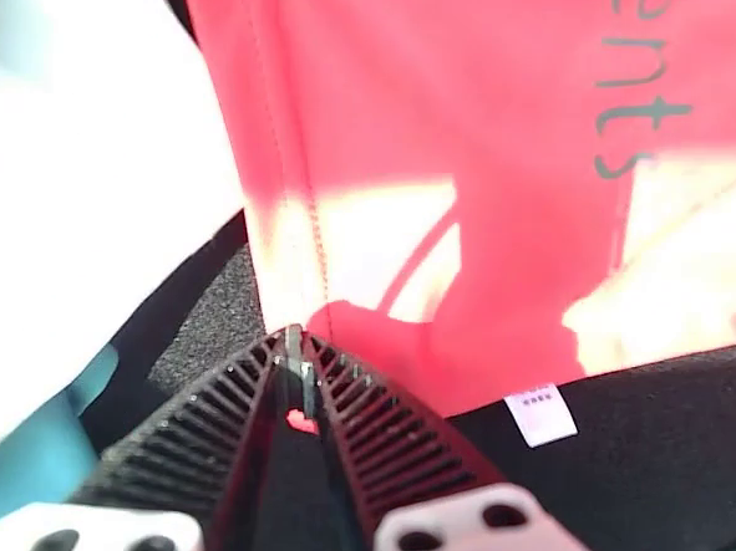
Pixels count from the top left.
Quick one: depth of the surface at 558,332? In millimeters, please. 167 millimeters
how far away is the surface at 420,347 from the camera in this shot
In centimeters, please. 16.1 centimeters
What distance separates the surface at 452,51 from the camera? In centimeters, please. 12.2 centimeters
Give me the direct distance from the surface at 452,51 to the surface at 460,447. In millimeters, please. 81 millimeters
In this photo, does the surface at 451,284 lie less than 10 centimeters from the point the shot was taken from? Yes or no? no
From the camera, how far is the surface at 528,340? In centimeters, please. 16.6 centimeters
